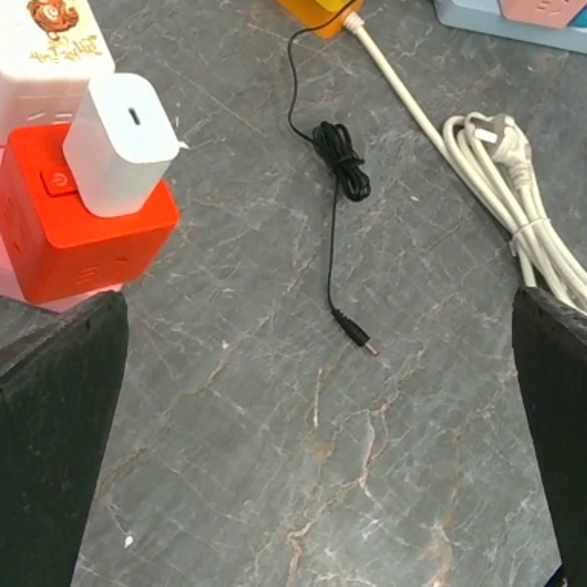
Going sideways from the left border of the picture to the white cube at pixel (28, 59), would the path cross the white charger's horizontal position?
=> no
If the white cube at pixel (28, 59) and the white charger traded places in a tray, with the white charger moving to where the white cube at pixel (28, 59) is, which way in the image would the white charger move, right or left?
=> left
